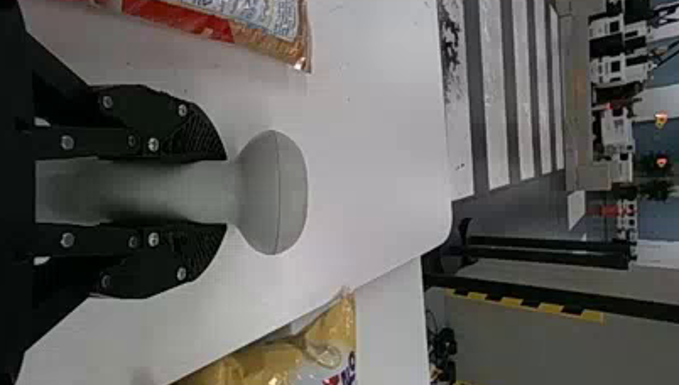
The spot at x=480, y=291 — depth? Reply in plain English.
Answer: In camera coordinates, the spot at x=480, y=291 has a depth of 1318 mm.
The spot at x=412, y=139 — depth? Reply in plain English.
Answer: In camera coordinates, the spot at x=412, y=139 has a depth of 447 mm.
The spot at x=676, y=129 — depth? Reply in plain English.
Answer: In camera coordinates, the spot at x=676, y=129 has a depth of 10195 mm.
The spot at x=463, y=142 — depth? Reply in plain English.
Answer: In camera coordinates, the spot at x=463, y=142 has a depth of 2495 mm.
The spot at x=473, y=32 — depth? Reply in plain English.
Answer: In camera coordinates, the spot at x=473, y=32 has a depth of 2670 mm.
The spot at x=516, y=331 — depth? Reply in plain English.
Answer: In camera coordinates, the spot at x=516, y=331 has a depth of 1974 mm.
